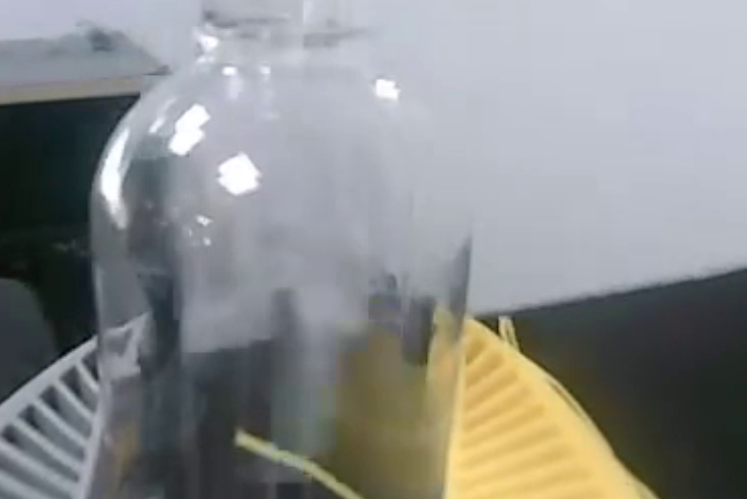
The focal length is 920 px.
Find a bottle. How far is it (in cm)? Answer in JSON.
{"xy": [283, 241], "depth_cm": 9.1}
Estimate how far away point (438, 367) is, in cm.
10.0
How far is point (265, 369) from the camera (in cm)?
9.3
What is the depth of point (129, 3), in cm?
170.0
